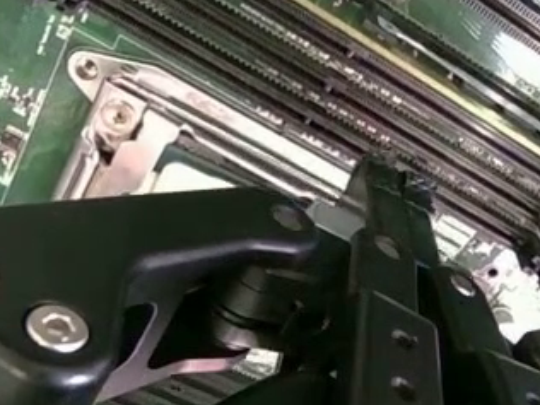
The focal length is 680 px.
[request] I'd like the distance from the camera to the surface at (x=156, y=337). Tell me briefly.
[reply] The depth at the surface at (x=156, y=337) is 0.099 metres.
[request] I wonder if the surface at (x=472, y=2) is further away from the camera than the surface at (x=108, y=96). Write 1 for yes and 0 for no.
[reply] 0
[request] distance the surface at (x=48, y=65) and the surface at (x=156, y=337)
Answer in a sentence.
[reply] Between the surface at (x=48, y=65) and the surface at (x=156, y=337), the distance is 0.103 metres.
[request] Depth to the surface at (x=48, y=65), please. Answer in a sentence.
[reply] Measured from the camera, the surface at (x=48, y=65) is 0.178 metres away.
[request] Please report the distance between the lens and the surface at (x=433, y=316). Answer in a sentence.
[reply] In camera coordinates, the surface at (x=433, y=316) has a depth of 0.112 metres.
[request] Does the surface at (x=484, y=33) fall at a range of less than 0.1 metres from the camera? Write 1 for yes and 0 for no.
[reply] 0
